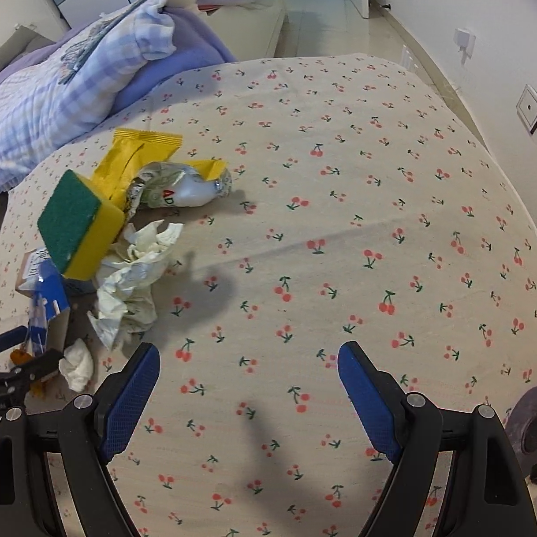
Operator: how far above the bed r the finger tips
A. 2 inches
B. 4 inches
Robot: A. 2 inches
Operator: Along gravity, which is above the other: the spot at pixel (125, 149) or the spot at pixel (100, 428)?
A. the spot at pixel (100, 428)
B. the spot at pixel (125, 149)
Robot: A. the spot at pixel (100, 428)
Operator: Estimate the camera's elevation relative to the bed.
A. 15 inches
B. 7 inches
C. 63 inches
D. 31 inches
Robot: B. 7 inches
